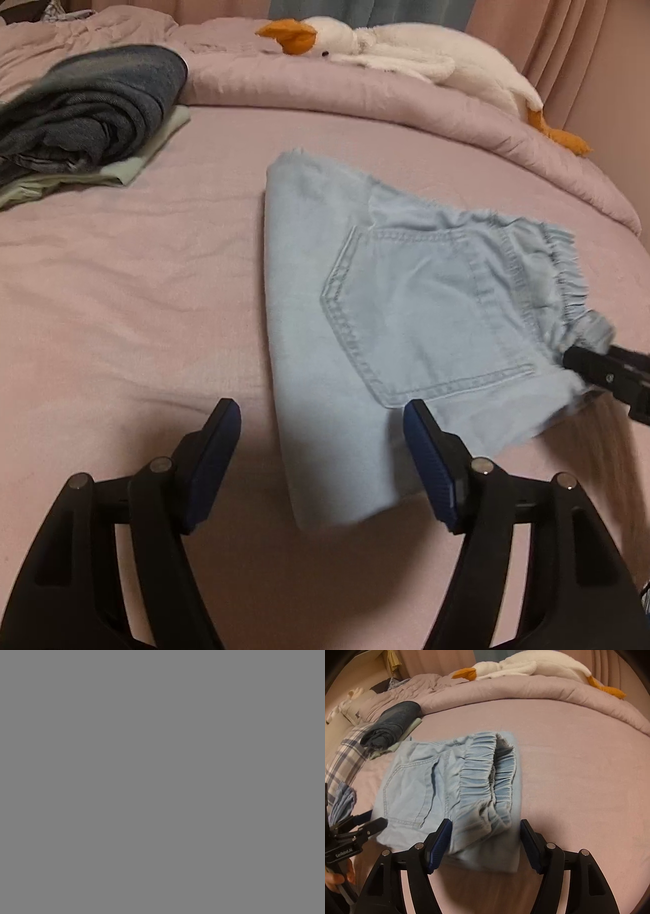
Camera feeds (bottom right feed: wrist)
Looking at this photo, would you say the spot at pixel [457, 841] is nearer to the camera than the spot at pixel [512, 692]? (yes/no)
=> Yes.
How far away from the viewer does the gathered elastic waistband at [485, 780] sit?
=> 96 mm.
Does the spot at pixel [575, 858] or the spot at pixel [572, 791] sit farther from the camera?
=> The spot at pixel [572, 791].
